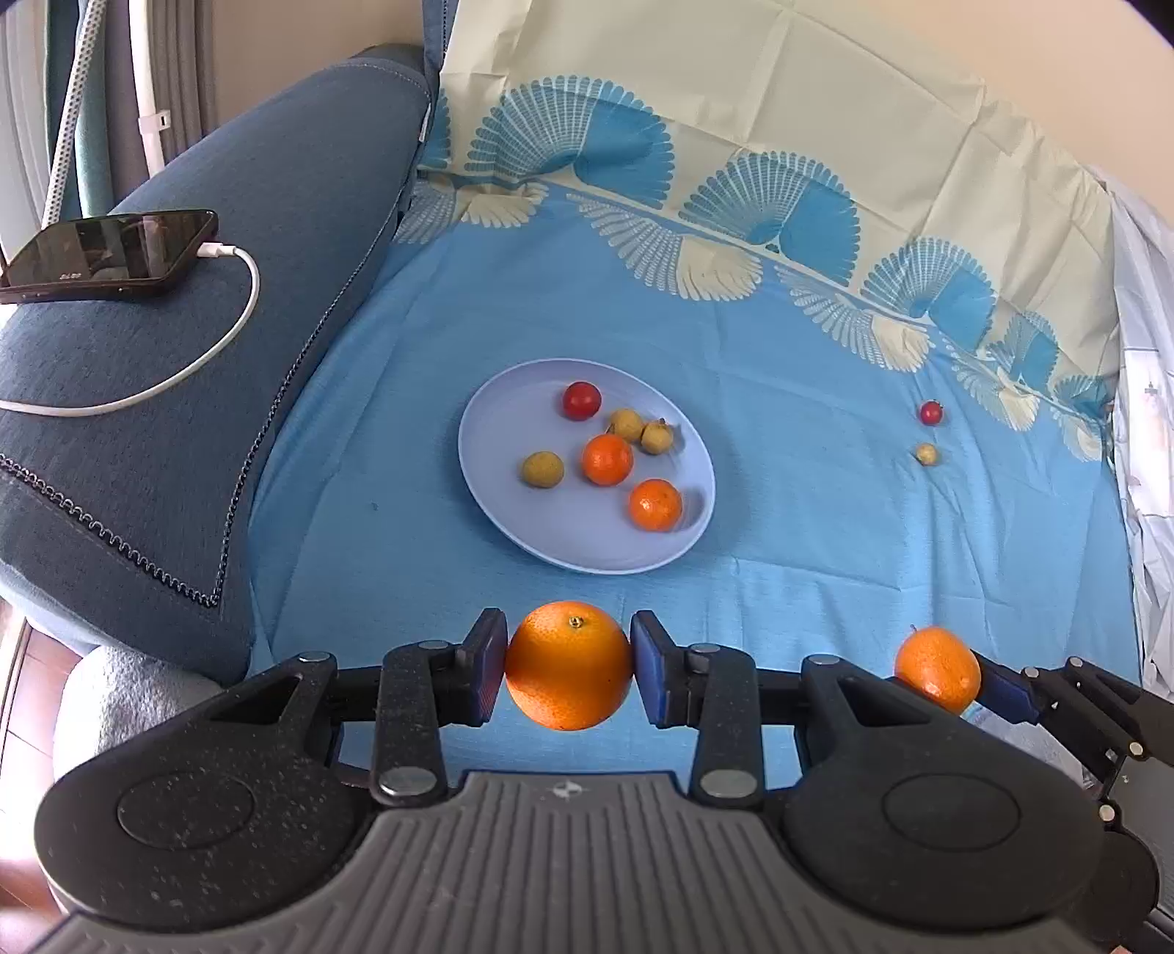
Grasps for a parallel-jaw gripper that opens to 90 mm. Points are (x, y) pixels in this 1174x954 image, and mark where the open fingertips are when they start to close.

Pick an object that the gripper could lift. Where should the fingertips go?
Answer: [[540, 514], [542, 443]]

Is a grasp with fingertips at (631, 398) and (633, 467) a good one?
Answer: No

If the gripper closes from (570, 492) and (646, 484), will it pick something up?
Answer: No

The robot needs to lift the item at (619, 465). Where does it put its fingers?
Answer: [[598, 429], [610, 514]]

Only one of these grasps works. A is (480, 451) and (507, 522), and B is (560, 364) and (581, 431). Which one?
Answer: B

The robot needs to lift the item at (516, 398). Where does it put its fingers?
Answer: [[451, 498], [532, 473]]

